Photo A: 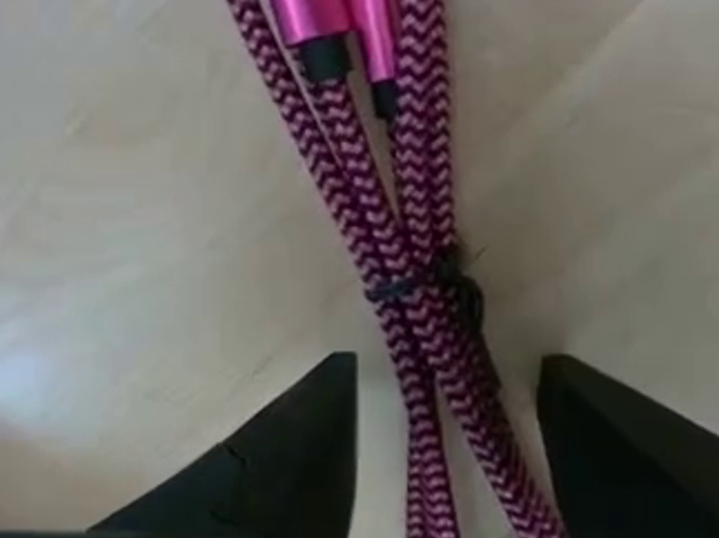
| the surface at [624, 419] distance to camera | 8 centimeters |
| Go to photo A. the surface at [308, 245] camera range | 10 centimeters |
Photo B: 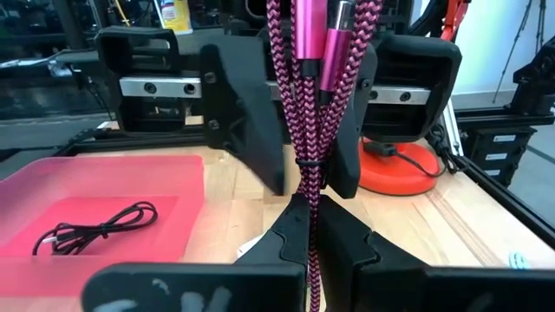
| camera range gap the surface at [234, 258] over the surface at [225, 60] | 19 centimeters |
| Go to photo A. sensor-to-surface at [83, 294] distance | 10 centimeters |
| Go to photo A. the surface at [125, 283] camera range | 10 centimeters |
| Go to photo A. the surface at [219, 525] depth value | 6 centimeters |
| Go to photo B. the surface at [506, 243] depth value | 32 centimeters |
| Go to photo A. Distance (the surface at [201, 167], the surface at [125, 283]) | 2 centimeters |
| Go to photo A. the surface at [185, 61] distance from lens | 9 centimeters |
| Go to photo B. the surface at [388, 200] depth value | 40 centimeters |
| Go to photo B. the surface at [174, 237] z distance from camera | 30 centimeters |
